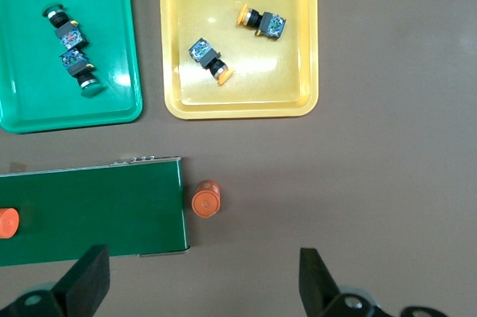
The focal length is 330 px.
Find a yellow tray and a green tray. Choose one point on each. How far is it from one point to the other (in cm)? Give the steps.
Yellow tray: at (243, 98), depth: about 58.5 cm
Green tray: at (8, 102), depth: about 56.9 cm
Gap across the image: about 41.6 cm
Depth gap = 58.5 - 56.9 = 1.6 cm
Distance = sqrt(gap across the image^2 + depth gap^2) = sqrt(41.6^2 + 1.6^2) = 41.6 cm
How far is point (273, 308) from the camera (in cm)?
62.0
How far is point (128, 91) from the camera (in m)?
0.579
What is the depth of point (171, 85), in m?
0.556
